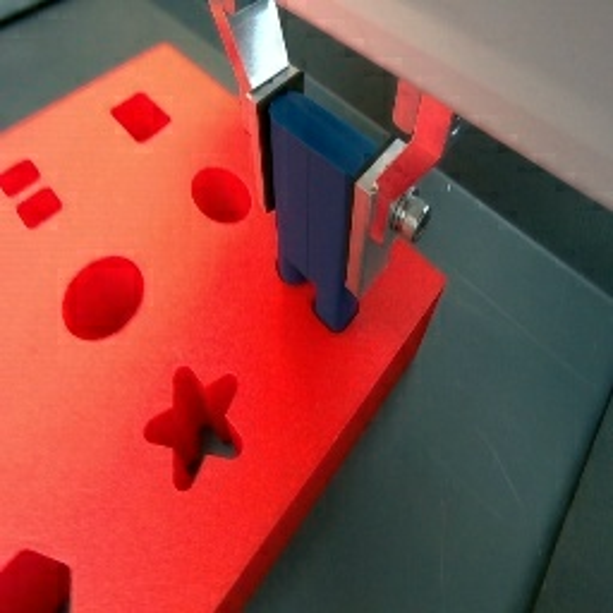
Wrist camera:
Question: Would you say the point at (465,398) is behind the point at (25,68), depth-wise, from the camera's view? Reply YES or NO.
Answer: NO.

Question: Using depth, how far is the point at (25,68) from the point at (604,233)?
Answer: 18.1 inches.

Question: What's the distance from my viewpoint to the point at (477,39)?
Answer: 2.5 inches.

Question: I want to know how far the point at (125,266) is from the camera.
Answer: 7.1 inches.

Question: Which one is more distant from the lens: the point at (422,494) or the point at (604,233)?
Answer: The point at (604,233).

